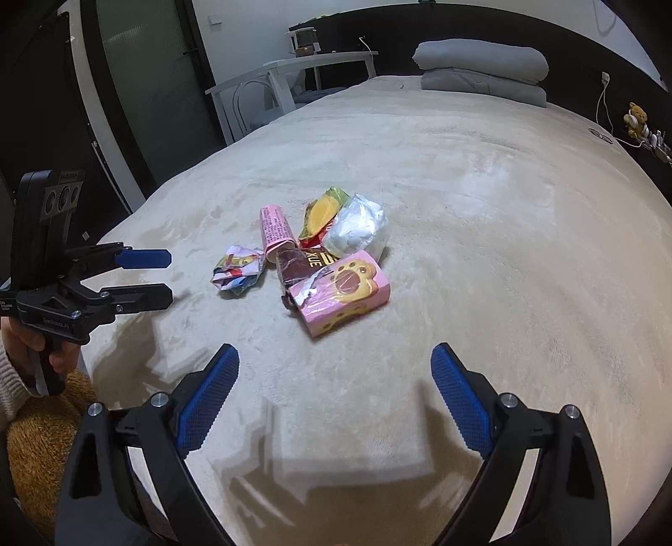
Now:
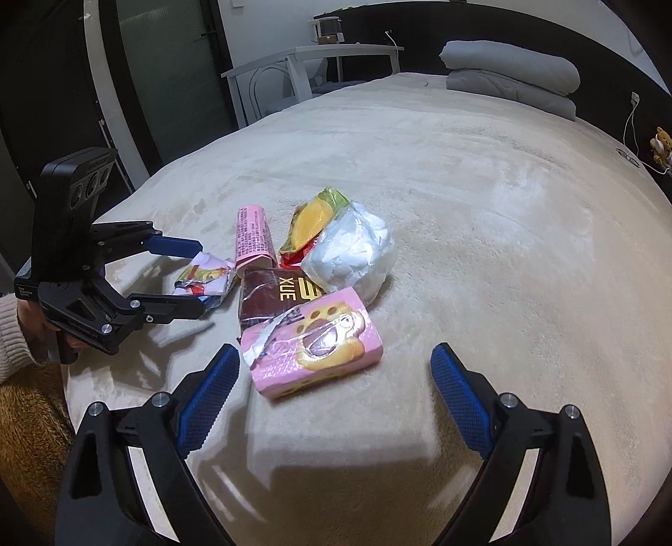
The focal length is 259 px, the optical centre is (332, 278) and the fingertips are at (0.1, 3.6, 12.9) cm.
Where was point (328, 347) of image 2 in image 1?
[354, 286]
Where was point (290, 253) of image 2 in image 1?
[308, 239]
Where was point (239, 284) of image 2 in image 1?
[271, 264]
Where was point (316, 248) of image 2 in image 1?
[333, 228]
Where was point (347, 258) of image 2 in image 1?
[357, 232]
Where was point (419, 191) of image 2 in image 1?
[403, 184]
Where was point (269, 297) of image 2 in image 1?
[302, 266]
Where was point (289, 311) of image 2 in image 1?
[320, 269]
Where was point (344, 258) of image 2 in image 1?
[354, 231]
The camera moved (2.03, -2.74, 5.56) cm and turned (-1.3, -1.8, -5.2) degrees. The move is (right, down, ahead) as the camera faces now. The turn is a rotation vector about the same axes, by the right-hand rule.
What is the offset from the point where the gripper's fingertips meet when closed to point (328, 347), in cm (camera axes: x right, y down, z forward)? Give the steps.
In image 1: (354, 286)
Lens distortion: small
Without the rotation = (354, 286) rotated by (1.3, 1.8, 5.2) degrees = (362, 282)
Parallax in y = 282 − 347 = -65 px
Pixels from centre = 282 − 278 = 4 px
Depth = (focal length × move down − pixels from centre × move ahead) ÷ parallax = (259 × (-2.74) − 4 × 5.56) ÷ (-65) = (-709.66 − 22.24) ÷ (-65) = -731.9 ÷ (-65) = 11.3 cm
Right of the camera = (x − centre x) × depth ÷ focal length = (328 − 332) × 11.3 ÷ 259 = -0.2 cm
Down from the camera = (y − centre y) × depth ÷ focal length = (347 − 278) × 11.3 ÷ 259 = 3.0 cm
Offset = (right, down, depth) − fingertips = (-0.2, 3.0, 11.3) − (0.1, 3.6, 12.9) = (-0.3, -0.6, -1.6) cm
Would the fingertips close on that exact spot? yes
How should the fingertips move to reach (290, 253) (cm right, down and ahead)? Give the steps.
In image 1: (308, 239)
Lens distortion: small
Without the rotation = (308, 239) rotated by (1.3, 1.8, 5.2) degrees = (320, 231)
Parallax in x = 320 − 290 = 30 px
Pixels from centre = 320 − 332 = -12 px
Depth = (focal length × move right − pixels from centre × move ahead) ÷ parallax = (259 × 2.03 − (-12) × 5.56) ÷ 30 = (525.77 − (-66.72)) ÷ 30 = 592.49 ÷ 30 = 19.7 cm
Right of the camera = (x − centre x) × depth ÷ focal length = (290 − 332) × 19.7 ÷ 259 = -3.2 cm
Down from the camera = (y − centre y) × depth ÷ focal length = (253 − 278) × 19.7 ÷ 259 = -1.9 cm
Offset = (right, down, depth) − fingertips = (-3.2, -1.9, 19.7) − (0.1, 3.6, 12.9) = (-3.3, -5.5, 6.8) cm
Would the fingertips close on that exact spot? no
